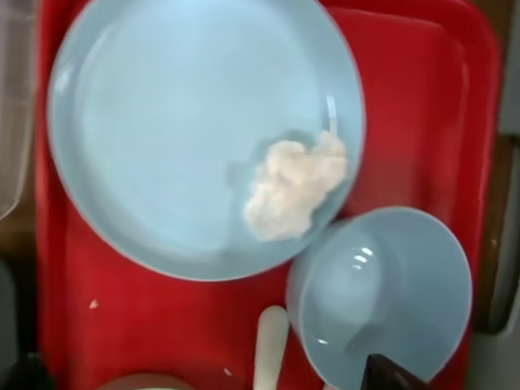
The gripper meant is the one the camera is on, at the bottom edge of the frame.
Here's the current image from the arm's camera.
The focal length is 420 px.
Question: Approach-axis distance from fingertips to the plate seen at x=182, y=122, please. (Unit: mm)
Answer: 185 millimeters

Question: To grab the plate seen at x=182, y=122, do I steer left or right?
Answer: left

